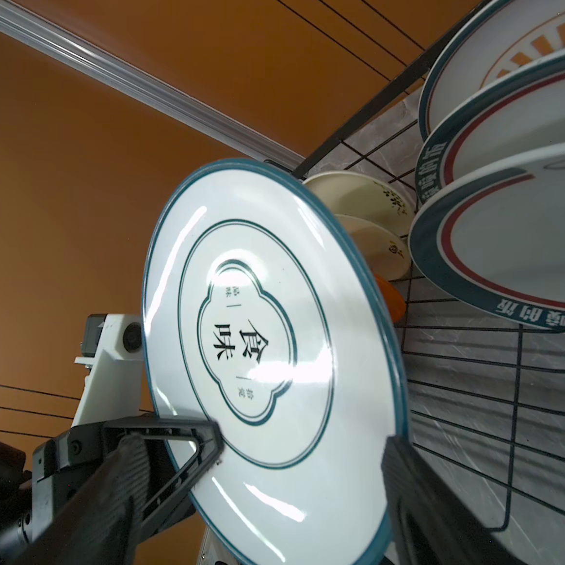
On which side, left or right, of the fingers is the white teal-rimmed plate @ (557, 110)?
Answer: right
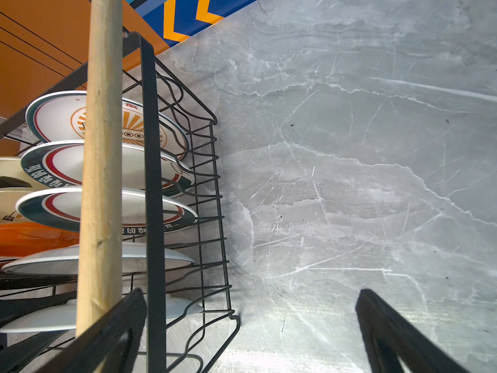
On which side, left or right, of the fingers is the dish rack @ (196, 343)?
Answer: left
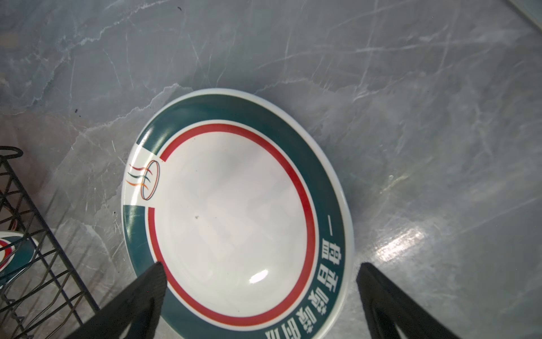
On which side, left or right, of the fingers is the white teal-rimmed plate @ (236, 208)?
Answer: left
